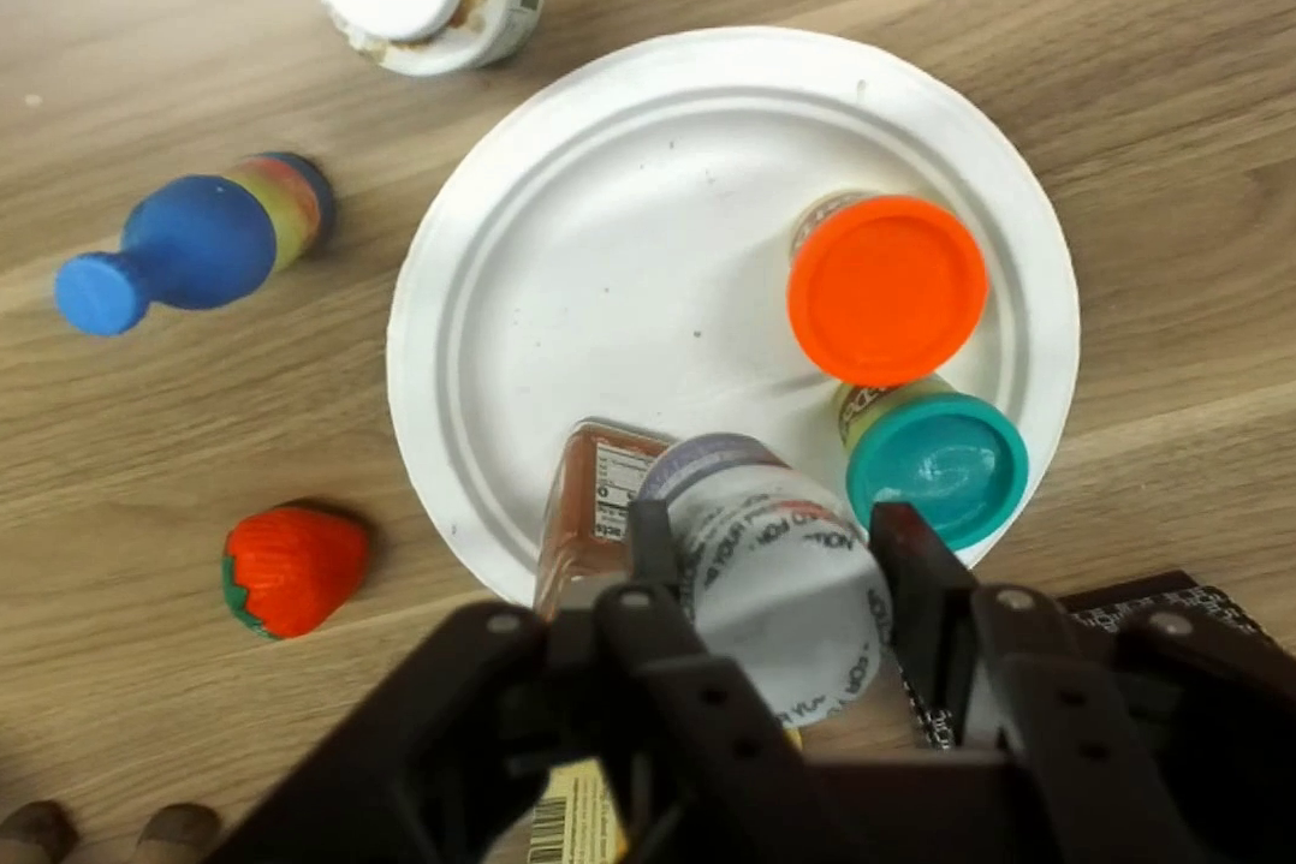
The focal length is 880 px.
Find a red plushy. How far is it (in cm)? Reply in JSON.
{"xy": [295, 570], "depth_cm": 29.7}
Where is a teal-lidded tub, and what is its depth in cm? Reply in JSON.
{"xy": [937, 468], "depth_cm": 25.6}
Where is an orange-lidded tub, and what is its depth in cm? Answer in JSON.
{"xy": [886, 290], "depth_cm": 23.3}
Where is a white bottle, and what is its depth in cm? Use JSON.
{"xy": [790, 600], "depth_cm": 15.2}
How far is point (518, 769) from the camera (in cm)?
11.7
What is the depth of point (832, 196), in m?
0.27
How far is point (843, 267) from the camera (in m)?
0.23
